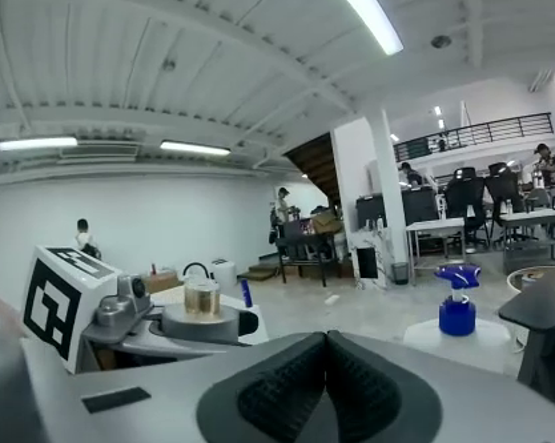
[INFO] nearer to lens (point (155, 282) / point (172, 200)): point (155, 282)
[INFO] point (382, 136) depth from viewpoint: 9.1 ft
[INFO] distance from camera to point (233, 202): 17.6 ft
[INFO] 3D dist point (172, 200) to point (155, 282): 6.1 ft
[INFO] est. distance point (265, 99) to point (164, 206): 10.0 ft
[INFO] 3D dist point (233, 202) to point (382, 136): 12.8 ft
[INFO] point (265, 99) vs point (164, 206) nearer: point (265, 99)
